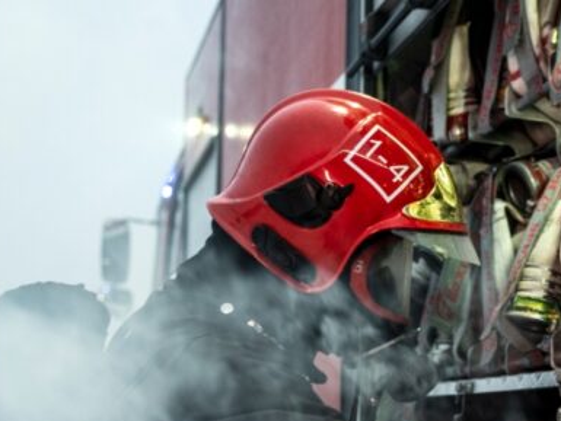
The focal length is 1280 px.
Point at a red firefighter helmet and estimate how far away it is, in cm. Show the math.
Pixel: (343, 197)
Opposite edges: (241, 162), (474, 252)
Apparent size = √((474 - 241)² + (252 - 162)²) = 250 px
Actual size ≈ 33.2 cm
Distance from the camera = focal length × actual size / apparent size = 1280 × 33.2 / 250 = 170.0 cm
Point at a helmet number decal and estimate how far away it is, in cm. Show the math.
Pixel: (383, 162)
Opposite edges: (359, 140), (408, 184)
Apparent size = √((408 - 359)² + (184 - 140)²) = 66 px
Actual size ≈ 8.8 cm
Distance from the camera = focal length × actual size / apparent size = 1280 × 8.8 / 66 = 170.7 cm
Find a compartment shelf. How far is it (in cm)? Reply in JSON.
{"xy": [544, 379], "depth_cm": 182.1}
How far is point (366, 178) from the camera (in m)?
1.687
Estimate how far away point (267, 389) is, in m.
1.448
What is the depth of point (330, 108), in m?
1.725
